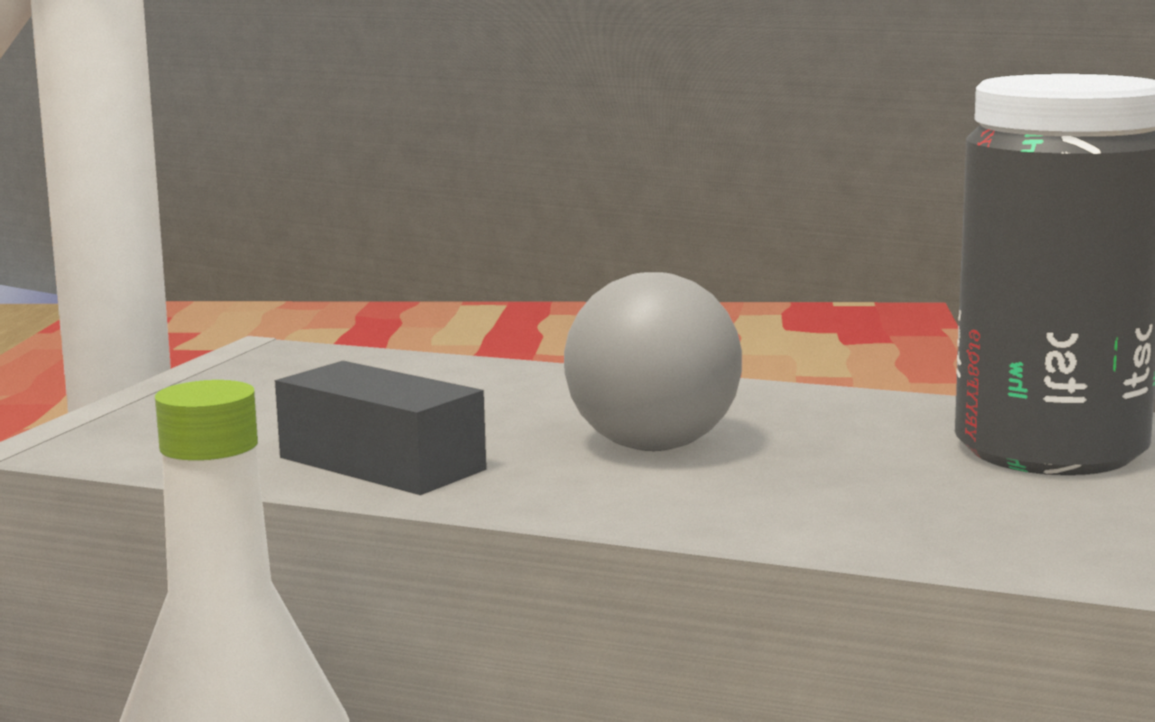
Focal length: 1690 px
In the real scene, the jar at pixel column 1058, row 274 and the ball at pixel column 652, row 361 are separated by 14.2 cm, point to point.
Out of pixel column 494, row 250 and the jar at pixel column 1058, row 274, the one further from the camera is pixel column 494, row 250.
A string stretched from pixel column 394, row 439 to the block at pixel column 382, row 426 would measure 0.7 cm.
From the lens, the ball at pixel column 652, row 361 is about 59.8 cm away.
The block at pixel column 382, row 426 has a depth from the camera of 59.6 cm.
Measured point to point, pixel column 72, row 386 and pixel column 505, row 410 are 24.9 cm apart.
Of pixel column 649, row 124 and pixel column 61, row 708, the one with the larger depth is pixel column 649, row 124.
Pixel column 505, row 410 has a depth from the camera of 69.2 cm.
